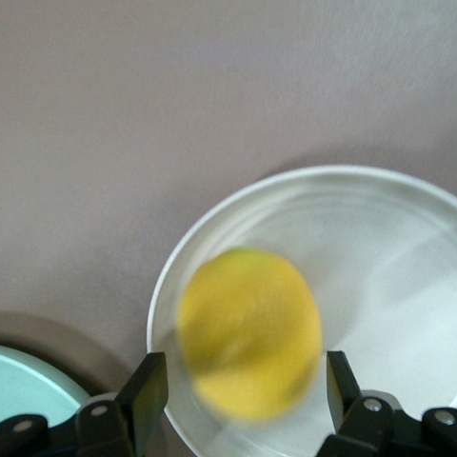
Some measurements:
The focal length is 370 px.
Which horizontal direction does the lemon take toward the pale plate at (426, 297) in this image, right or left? Right
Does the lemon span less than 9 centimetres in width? Yes
